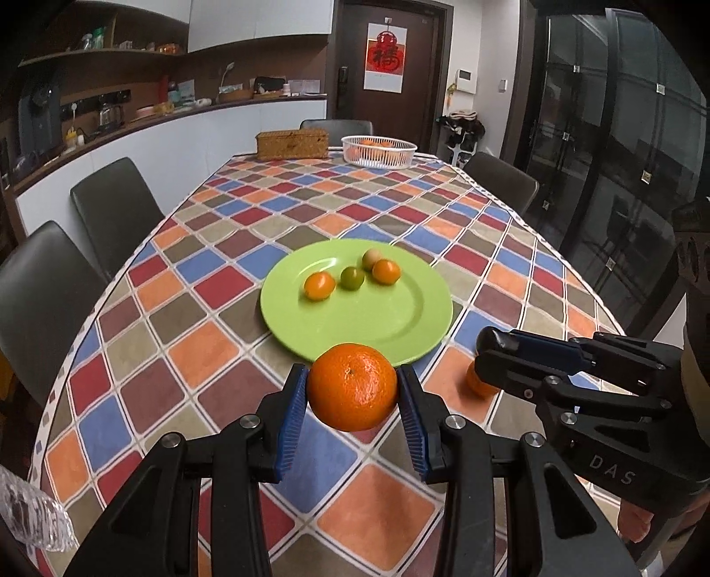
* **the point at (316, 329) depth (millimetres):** 282
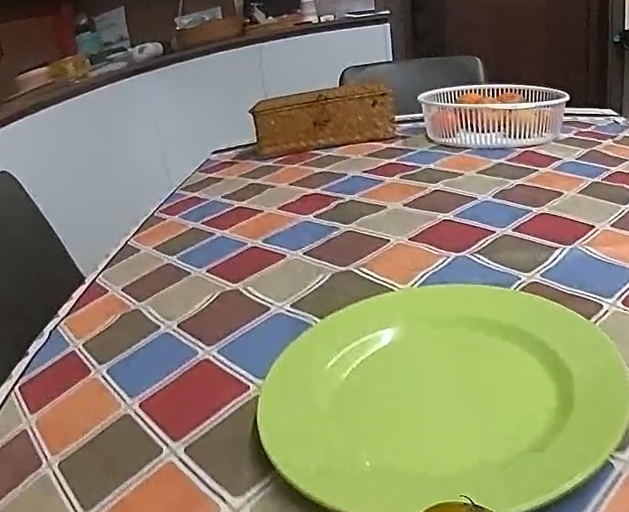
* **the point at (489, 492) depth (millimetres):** 230
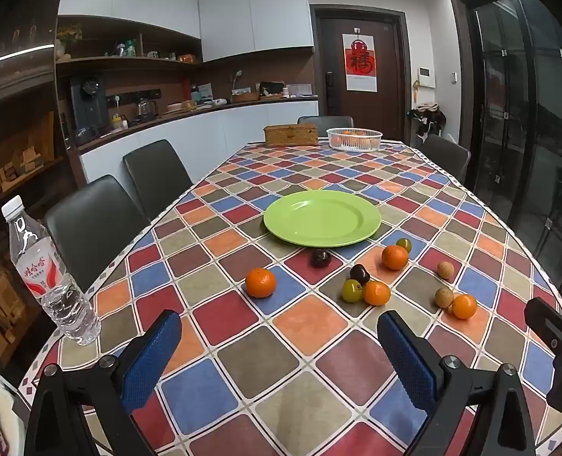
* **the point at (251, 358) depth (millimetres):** 222
